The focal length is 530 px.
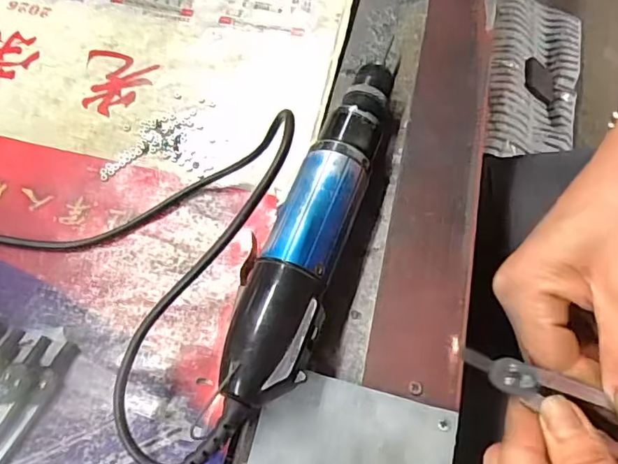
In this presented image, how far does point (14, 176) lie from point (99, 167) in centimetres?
5.2

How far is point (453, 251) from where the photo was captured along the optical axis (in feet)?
0.999

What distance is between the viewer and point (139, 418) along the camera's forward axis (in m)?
0.265

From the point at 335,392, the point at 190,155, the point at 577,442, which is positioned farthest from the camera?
the point at 190,155

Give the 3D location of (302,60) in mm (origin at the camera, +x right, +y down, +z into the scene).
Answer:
(-5, -119, 368)

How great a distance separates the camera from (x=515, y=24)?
42.42 inches

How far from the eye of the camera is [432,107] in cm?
34.8

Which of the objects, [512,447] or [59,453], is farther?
[59,453]

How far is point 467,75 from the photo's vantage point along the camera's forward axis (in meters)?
0.358

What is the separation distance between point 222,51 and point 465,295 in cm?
22.9

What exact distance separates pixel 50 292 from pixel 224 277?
3.77 inches

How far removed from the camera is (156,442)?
0.858 feet

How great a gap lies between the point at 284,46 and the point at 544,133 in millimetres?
783

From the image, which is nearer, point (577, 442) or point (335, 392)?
point (577, 442)

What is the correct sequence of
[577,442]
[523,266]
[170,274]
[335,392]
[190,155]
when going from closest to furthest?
[577,442]
[523,266]
[335,392]
[170,274]
[190,155]

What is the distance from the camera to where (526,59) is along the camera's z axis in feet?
3.486

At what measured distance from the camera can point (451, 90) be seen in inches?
13.91

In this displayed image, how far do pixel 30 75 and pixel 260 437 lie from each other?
10.98 inches

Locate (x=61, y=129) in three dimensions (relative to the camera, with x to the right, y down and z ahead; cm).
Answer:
(-15.7, -6.5, 33.7)

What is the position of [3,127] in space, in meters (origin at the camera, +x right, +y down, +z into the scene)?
(-0.194, -0.066, 0.337)

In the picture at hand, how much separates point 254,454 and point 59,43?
30.0 centimetres

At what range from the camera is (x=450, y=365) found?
279 mm

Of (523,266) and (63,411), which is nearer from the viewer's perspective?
(523,266)
